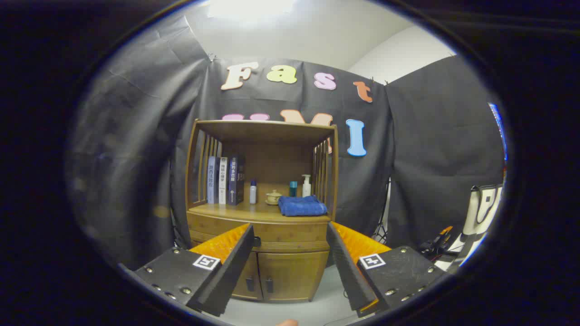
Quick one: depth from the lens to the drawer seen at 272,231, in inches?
About 17.1 inches.
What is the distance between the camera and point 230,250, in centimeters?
Close to 8.8 centimeters.
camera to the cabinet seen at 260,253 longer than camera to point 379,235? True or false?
False
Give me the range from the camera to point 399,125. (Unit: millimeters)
953 millimeters, roughly.
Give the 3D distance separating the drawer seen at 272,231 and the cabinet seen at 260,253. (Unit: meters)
~0.112 meters
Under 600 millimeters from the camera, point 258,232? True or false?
True
